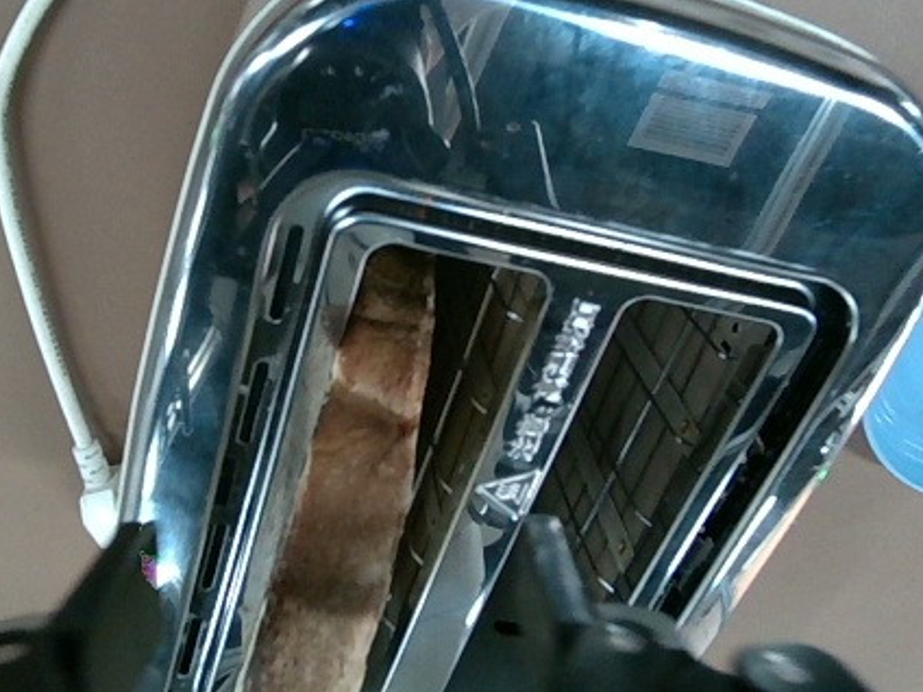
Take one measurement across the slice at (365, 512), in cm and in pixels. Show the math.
Actual size ~ 1.8 cm
Edges: (298, 494), (405, 524)
Apparent size = sqrt((405 - 298)**2 + (524 - 494)**2) = 111 px
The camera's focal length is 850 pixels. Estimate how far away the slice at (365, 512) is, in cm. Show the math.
Distance from the camera = focal length * actual size / apparent size = 850 * 1.8 / 111 = 13.8 cm
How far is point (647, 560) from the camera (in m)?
0.207
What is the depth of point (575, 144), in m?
0.146
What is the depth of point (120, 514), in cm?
18.2
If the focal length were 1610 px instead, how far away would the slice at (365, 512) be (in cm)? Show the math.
Distance from the camera = focal length * actual size / apparent size = 1610 * 1.8 / 111 = 26.1 cm
